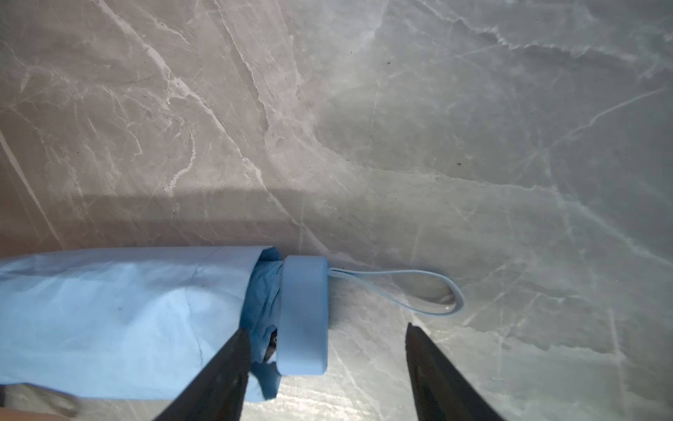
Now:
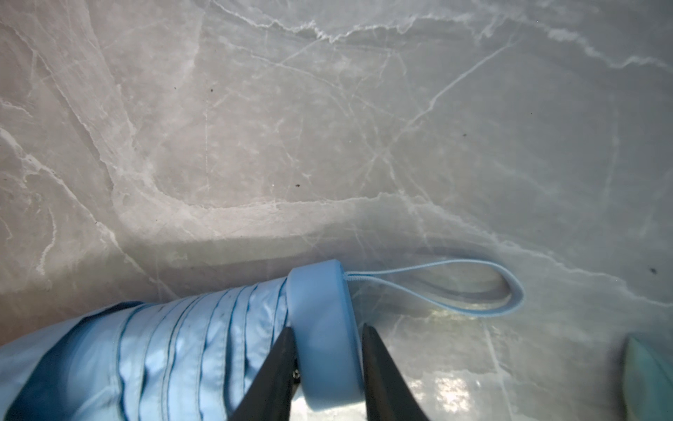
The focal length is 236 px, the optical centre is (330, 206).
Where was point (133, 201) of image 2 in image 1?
[287, 145]
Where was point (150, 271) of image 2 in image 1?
[294, 213]
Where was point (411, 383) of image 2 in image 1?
[537, 353]
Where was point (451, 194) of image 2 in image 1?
[598, 199]
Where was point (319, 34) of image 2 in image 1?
[500, 39]
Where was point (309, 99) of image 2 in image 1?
[482, 92]
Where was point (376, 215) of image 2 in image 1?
[528, 203]
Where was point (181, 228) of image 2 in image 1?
[335, 180]
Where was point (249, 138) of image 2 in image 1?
[419, 113]
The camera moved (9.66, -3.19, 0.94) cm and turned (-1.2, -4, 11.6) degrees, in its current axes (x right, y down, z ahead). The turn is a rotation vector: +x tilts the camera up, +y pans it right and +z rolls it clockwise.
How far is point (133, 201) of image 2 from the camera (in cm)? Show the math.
In image 1: (287, 145)
Lens distortion: small
Without the rotation = (287, 145) rotated by (1.2, 4, -11.6) degrees = (292, 149)
Shift in x = 292 - 133 = 159 px
Pixels from centre = 292 - 330 = -38 px
Depth = (focal length * move right - pixels from centre * move ahead) / shift = (236 * 9.66 - (-38) * 0.94) / 159 = (2279.76 - (-35.72)) / 159 = 2315.48 / 159 = 14.6 cm
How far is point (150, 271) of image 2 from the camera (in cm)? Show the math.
In image 1: (294, 213)
Lens distortion: small
Without the rotation = (294, 213) rotated by (1.2, 4, -11.6) degrees = (312, 213)
Shift in x = 312 - 150 = 162 px
Pixels from centre = 312 - 330 = -18 px
Depth = (focal length * move right - pixels from centre * move ahead) / shift = (236 * 9.66 - (-18) * 0.94) / 162 = (2279.76 - (-16.92)) / 162 = 2296.68 / 162 = 14.2 cm
